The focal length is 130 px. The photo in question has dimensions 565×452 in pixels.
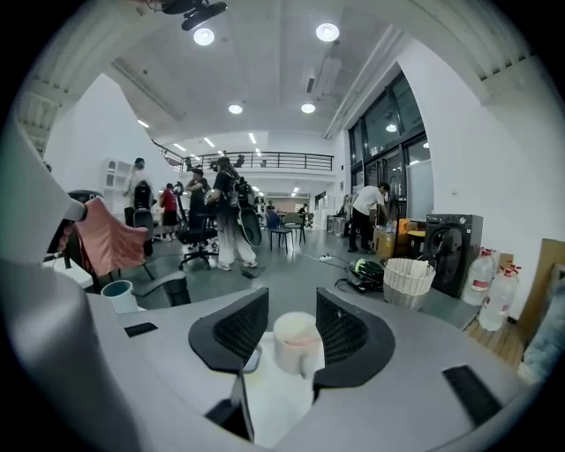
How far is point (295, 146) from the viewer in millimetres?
5765

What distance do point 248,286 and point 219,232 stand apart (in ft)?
2.455

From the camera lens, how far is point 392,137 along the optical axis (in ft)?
8.537

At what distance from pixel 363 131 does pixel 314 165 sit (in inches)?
101.21

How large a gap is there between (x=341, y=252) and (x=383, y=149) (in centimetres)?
298.8

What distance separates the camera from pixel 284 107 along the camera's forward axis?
451.1cm

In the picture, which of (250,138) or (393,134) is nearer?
(393,134)

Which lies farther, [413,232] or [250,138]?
[250,138]

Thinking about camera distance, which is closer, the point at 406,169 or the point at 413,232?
the point at 413,232

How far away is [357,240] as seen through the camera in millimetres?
3656

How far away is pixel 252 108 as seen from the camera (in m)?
4.551

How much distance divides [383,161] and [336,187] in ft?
8.507

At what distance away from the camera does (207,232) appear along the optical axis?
5.246 ft

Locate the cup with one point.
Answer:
[296,342]

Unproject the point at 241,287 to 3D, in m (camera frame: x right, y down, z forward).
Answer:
(-0.487, 0.634, 1.246)

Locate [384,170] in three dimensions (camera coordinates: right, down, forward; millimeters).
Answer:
(2565, -1472, 2998)

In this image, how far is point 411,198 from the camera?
226.6 cm

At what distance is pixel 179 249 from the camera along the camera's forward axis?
7.337 feet
